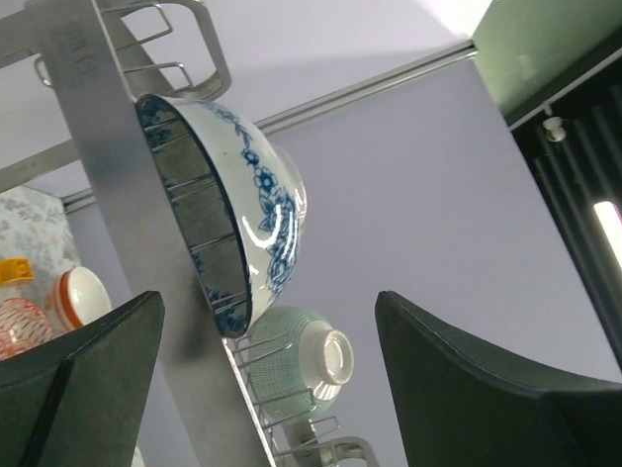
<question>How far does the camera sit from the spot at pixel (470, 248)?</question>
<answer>It's roughly 88.9 centimeters from the lens.</answer>
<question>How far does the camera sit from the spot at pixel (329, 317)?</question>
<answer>It's roughly 88.9 centimeters from the lens.</answer>
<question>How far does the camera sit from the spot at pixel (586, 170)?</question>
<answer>It's roughly 220.3 centimeters from the lens.</answer>
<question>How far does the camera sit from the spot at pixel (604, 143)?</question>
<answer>It's roughly 205.6 centimeters from the lens.</answer>
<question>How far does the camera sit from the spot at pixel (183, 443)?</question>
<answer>It's roughly 85.3 centimeters from the lens.</answer>
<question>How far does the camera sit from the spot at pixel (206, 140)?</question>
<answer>It's roughly 15.3 centimeters from the lens.</answer>
